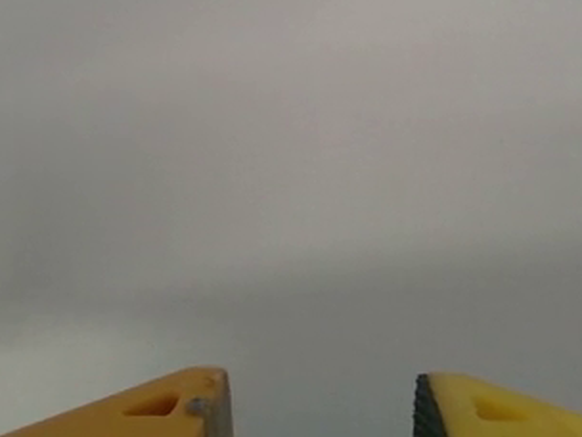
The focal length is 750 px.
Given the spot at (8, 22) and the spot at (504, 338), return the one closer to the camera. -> spot at (504, 338)
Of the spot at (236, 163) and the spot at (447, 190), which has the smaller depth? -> spot at (447, 190)
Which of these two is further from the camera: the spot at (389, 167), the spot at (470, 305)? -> spot at (389, 167)
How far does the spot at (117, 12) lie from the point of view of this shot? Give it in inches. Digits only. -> 14.4
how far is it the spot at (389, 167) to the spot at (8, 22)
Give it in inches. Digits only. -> 11.6
